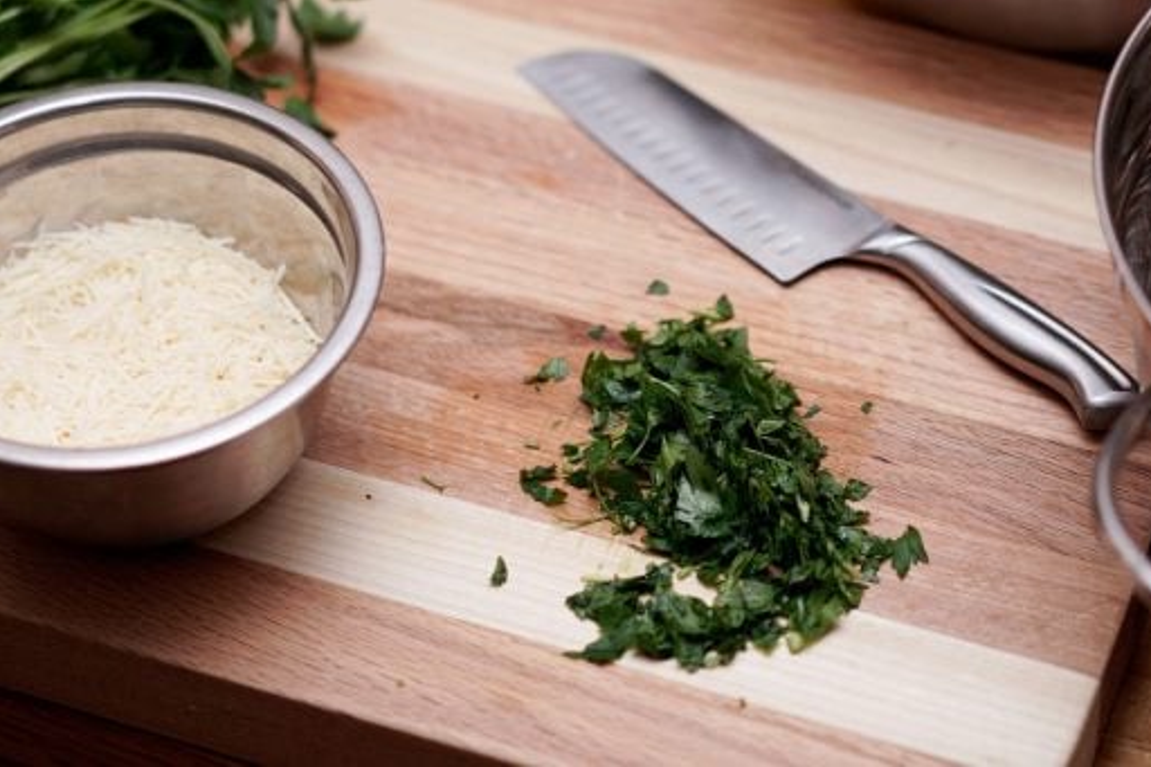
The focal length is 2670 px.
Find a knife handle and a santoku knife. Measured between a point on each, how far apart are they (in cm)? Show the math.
Knife handle: pixel (1008, 325), depth: about 96.6 cm
Santoku knife: pixel (810, 219), depth: about 101.9 cm
Offset across the image: about 7.9 cm
Depth offset = 101.9 - 96.6 = 5.3 cm
Distance = sqrt(offset across the image^2 + depth offset^2) = sqrt(7.9^2 + 5.3^2) = 9.5 cm
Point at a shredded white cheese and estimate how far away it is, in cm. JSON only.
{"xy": [118, 336], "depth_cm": 92.6}
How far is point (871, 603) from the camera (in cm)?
90.3
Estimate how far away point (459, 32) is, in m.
1.107
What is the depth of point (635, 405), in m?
0.946
